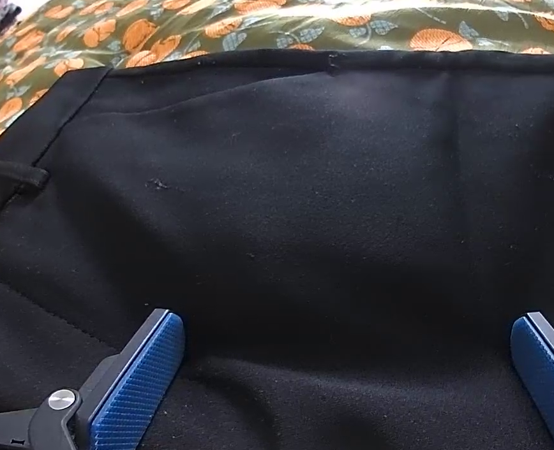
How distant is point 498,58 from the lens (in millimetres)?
156

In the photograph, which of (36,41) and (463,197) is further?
(36,41)

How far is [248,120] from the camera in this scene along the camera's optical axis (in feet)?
0.541

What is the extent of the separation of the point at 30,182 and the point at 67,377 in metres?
0.107

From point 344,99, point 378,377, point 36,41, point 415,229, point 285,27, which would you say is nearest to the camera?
point 378,377

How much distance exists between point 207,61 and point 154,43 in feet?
0.377

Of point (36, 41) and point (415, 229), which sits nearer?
point (415, 229)

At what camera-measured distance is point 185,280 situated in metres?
0.123

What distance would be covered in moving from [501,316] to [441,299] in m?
0.020

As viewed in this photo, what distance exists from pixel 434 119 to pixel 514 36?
0.120 metres

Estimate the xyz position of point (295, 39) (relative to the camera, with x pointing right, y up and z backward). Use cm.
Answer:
(0.8, 11.2, -22.2)

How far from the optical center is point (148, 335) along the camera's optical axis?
0.098 m

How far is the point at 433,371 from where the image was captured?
95 mm

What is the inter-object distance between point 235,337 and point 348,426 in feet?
0.139

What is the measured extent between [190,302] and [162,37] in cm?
25.0

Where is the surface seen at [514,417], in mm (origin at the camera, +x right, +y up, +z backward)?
(56, -50, -77)

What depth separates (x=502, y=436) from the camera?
2.90 inches

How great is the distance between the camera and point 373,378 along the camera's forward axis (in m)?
0.096

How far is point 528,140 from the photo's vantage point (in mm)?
129

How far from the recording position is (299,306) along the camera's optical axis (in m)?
0.112

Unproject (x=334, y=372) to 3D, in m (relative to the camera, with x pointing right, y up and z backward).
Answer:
(0.014, -0.040, -0.100)

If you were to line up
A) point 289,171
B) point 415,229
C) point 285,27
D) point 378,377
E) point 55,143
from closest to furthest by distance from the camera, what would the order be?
point 378,377 → point 415,229 → point 289,171 → point 55,143 → point 285,27
